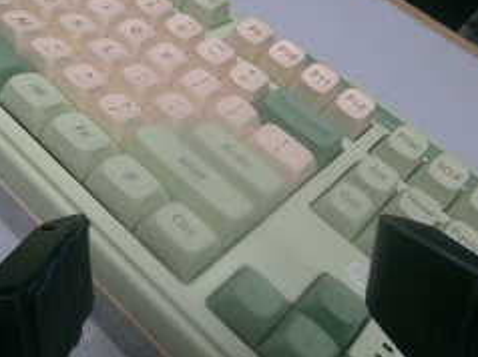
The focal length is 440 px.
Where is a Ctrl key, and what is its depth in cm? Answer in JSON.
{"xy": [179, 239], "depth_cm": 12.7}
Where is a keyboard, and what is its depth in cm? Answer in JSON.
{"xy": [151, 115], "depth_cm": 15.9}
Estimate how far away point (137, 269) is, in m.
0.127
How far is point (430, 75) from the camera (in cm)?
31.5
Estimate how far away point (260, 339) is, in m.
0.121
